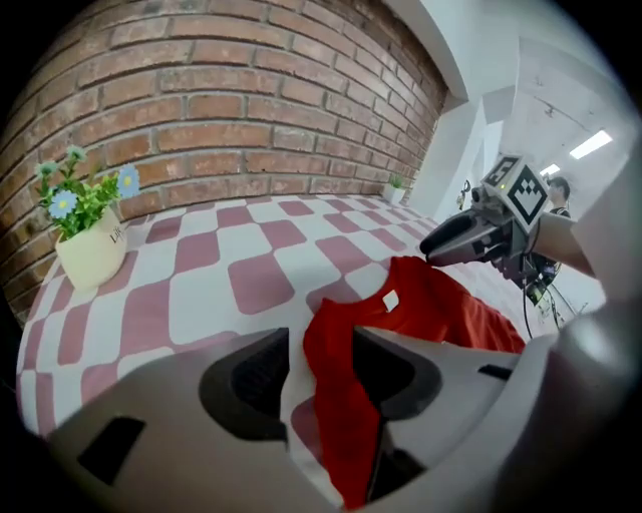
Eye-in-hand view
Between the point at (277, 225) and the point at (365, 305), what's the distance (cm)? 20.2 cm.
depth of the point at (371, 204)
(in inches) 19.8 in.
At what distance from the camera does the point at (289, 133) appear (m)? 0.300 m.
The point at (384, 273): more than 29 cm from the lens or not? No.
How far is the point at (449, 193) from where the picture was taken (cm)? 70.1 cm.
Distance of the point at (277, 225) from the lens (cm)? 27.1 cm.
